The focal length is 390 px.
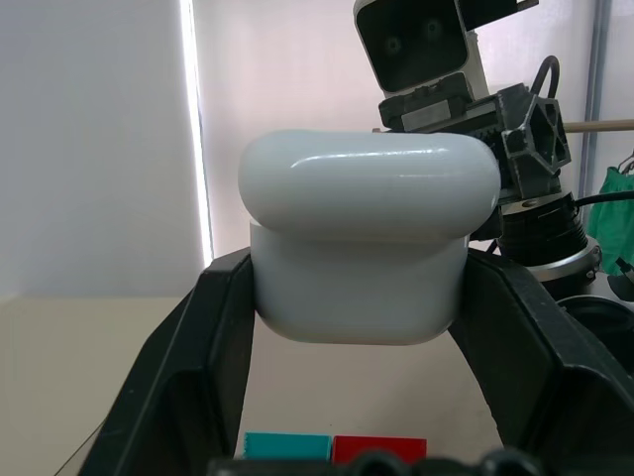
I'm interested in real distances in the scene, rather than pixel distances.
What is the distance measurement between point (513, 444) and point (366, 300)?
38 millimetres

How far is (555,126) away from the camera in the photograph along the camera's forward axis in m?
0.13

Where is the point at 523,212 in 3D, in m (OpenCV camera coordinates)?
(0.139, -0.018, 0.264)

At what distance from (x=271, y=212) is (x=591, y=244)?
0.28m

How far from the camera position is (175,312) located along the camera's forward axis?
2.79 inches

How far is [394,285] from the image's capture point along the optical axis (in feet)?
0.28

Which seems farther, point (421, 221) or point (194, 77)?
point (194, 77)

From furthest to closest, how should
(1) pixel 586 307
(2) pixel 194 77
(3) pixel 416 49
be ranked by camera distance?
(2) pixel 194 77
(1) pixel 586 307
(3) pixel 416 49

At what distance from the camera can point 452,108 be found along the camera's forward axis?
151 mm

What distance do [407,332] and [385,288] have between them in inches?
0.49

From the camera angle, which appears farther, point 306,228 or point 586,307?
point 586,307

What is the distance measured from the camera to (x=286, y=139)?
0.08 metres

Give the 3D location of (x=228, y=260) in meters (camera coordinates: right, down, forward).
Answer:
(-0.021, 0.005, 0.091)

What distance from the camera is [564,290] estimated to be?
0.27m

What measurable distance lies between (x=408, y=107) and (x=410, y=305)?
0.345ft

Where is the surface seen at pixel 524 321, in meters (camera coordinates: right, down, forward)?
(0.034, 0.014, 0.065)

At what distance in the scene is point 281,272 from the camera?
0.09m

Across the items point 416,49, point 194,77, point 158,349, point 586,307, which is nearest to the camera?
point 158,349

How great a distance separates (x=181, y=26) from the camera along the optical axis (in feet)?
3.21

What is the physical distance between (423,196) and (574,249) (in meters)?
0.25

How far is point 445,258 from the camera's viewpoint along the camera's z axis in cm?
8.3

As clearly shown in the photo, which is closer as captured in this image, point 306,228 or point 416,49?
point 306,228
